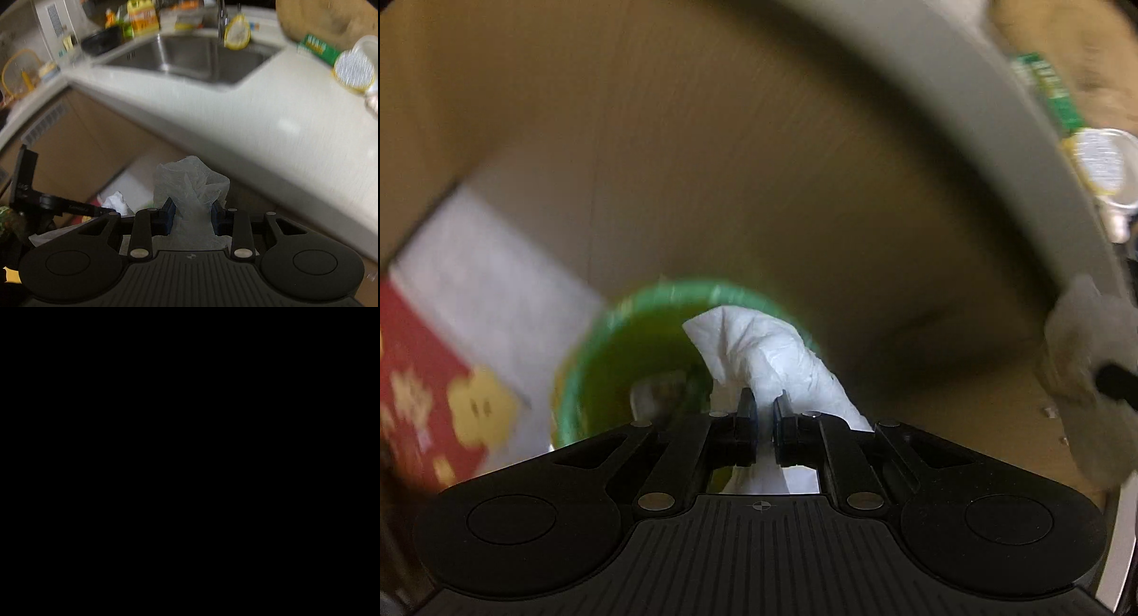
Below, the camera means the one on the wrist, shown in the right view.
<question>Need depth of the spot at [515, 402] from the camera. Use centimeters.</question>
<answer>I'd estimate 66.5 centimeters.</answer>
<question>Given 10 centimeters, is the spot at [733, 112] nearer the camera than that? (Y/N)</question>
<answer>N.</answer>
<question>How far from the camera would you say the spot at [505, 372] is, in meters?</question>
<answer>The spot at [505, 372] sits about 0.666 meters away.</answer>
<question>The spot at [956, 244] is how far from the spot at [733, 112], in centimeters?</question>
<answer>19.6 centimeters or so.</answer>
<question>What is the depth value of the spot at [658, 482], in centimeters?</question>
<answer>About 6.7 centimeters.</answer>
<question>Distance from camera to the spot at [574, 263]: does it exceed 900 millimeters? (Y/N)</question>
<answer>N.</answer>
